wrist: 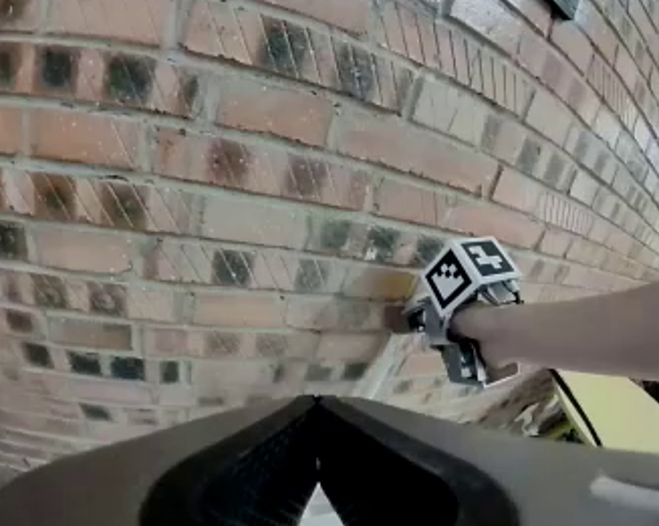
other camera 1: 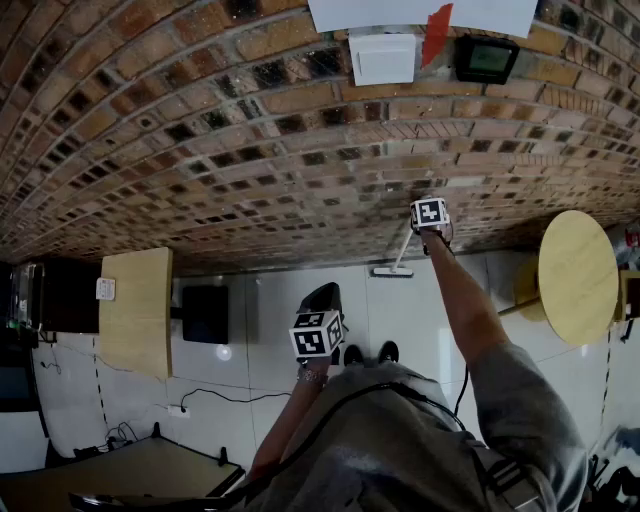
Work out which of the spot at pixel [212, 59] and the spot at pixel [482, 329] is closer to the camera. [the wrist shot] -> spot at pixel [212, 59]
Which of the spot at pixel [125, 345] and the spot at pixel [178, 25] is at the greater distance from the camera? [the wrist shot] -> spot at pixel [125, 345]
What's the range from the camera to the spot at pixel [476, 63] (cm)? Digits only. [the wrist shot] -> 30.2
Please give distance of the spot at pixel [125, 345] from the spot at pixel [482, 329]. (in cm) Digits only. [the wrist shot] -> 43.3
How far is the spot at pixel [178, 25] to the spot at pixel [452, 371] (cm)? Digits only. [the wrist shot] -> 46.9
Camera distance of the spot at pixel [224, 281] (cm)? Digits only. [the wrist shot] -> 34.8
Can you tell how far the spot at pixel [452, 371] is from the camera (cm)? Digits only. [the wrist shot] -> 35.5
